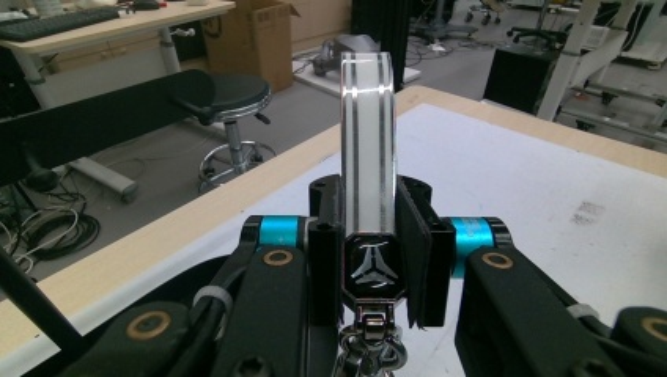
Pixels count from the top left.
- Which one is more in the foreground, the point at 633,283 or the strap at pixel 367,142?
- The strap at pixel 367,142
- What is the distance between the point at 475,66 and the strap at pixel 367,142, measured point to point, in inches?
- 125.1 in
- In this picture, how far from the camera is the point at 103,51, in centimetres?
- 155.2 cm
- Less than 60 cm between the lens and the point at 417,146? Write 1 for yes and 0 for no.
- 1
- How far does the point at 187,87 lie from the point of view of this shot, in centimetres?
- 18.3 cm
